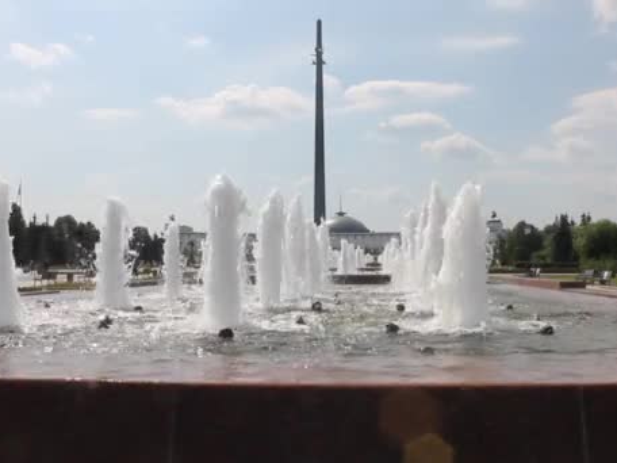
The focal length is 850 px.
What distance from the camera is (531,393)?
3.82m

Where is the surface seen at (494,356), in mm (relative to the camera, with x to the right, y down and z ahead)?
(1551, 1043, 7055)

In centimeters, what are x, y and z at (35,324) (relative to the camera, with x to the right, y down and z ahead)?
(-373, 127, 1162)

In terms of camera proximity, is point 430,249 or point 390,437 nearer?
point 390,437

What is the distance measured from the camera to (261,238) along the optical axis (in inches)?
717

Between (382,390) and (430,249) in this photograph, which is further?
(430,249)

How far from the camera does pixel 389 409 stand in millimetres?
3770

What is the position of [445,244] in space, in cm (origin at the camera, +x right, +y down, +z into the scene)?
(204, 19, 1257)

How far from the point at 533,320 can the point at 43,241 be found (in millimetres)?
65447

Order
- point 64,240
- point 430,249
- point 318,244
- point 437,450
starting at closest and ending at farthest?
point 437,450, point 430,249, point 318,244, point 64,240

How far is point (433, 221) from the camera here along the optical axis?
2108 centimetres

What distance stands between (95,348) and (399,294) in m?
14.9

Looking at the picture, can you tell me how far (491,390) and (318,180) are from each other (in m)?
73.3

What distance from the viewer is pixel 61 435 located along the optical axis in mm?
3914

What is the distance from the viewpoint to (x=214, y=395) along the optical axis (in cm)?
383

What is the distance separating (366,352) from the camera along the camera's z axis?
7498mm

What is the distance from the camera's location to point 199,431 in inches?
150

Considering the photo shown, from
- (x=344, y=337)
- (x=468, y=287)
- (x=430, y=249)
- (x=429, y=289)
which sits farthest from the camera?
(x=430, y=249)

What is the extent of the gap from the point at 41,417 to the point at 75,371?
1.30 meters

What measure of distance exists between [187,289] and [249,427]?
23732mm

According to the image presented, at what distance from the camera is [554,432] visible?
3.78m

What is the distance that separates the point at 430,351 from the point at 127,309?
9.47 meters

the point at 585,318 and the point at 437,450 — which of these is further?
the point at 585,318
